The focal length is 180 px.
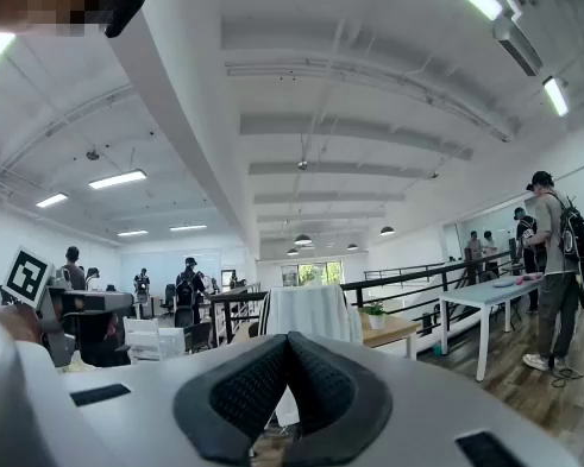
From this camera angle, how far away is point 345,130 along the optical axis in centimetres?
293.3

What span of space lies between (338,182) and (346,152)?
126.9 centimetres

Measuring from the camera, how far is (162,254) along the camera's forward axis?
5.418 m

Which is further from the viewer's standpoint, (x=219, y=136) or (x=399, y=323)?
(x=219, y=136)

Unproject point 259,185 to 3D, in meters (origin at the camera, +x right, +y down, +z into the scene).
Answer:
(-0.885, -1.320, 4.872)

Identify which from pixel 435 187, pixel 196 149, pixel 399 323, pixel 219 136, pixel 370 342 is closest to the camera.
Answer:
pixel 370 342

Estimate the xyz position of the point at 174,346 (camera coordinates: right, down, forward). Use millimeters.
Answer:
(-1121, 1058, 1341)

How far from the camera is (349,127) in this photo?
9.621 ft

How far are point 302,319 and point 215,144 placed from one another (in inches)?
69.74

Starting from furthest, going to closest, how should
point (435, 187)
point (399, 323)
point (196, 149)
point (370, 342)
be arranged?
point (435, 187) → point (196, 149) → point (399, 323) → point (370, 342)

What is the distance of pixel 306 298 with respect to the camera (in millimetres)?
675

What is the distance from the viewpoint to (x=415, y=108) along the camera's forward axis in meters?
2.401

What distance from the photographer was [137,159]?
113.44 inches

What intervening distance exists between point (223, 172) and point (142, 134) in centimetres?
207.2

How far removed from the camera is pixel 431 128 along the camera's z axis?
2.825m

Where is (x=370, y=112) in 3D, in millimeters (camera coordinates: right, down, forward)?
(1311, -2054, 2598)

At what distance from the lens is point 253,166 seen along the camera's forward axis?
4037 millimetres

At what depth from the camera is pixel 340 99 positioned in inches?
93.07

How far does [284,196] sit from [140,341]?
4.916 m

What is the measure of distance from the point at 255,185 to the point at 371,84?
366.2 centimetres

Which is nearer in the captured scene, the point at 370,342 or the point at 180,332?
the point at 370,342

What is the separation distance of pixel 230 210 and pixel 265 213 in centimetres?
357.0

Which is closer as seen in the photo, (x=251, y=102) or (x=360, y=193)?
(x=251, y=102)
